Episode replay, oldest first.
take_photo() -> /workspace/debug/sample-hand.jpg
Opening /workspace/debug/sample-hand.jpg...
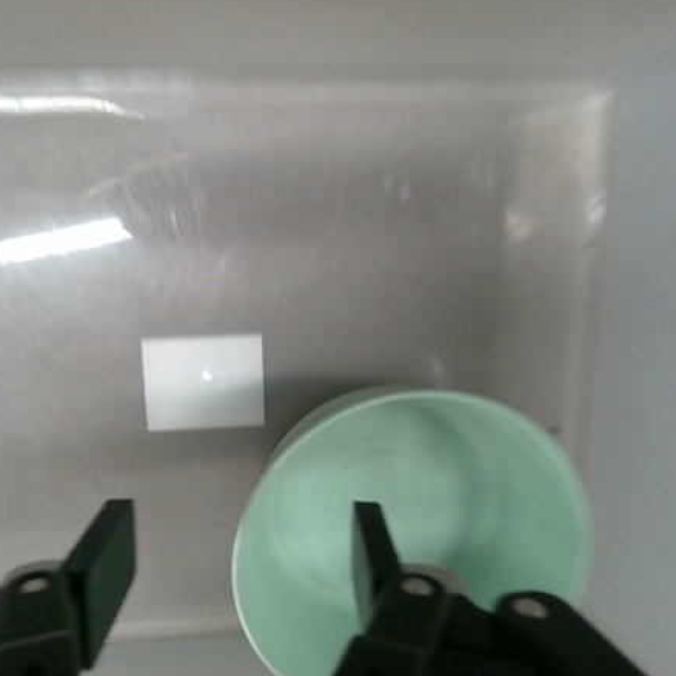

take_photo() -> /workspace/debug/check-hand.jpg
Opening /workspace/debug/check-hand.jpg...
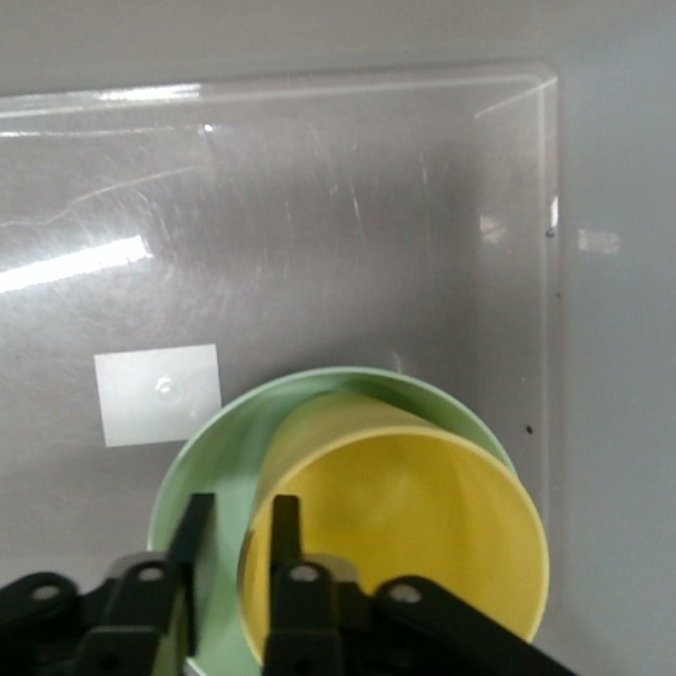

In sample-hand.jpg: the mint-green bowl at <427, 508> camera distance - 247 mm
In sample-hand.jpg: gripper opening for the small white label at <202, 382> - 46 mm
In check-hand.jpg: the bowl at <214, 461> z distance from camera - 207 mm
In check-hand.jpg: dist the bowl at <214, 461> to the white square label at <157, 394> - 35 mm
